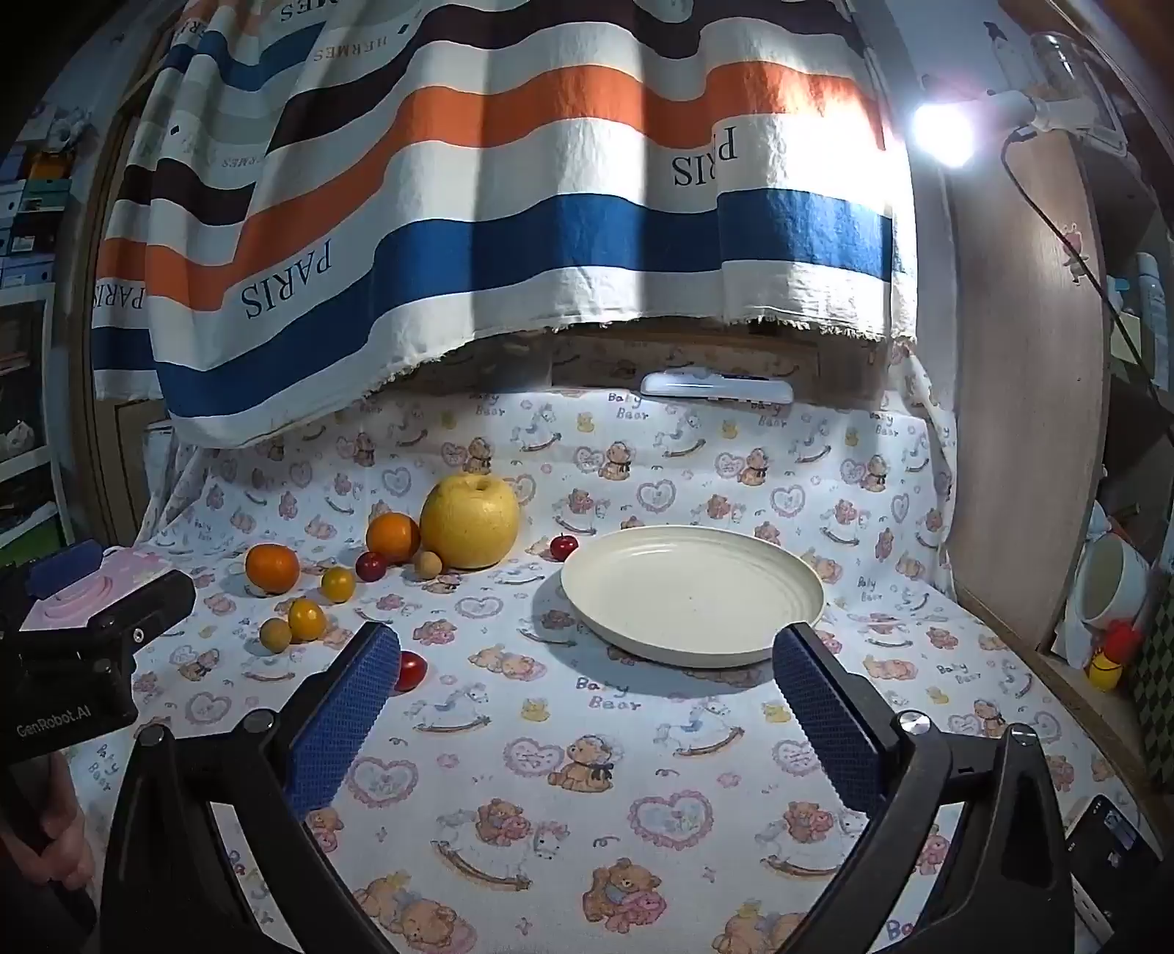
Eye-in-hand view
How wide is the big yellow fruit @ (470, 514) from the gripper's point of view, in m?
0.084 m.
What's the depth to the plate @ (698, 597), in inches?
12.9 in.
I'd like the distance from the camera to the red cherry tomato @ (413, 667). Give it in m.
0.229 m.
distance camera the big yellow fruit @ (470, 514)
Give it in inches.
14.0 in.
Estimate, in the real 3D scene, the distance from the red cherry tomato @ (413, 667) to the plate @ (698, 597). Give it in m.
0.210 m.
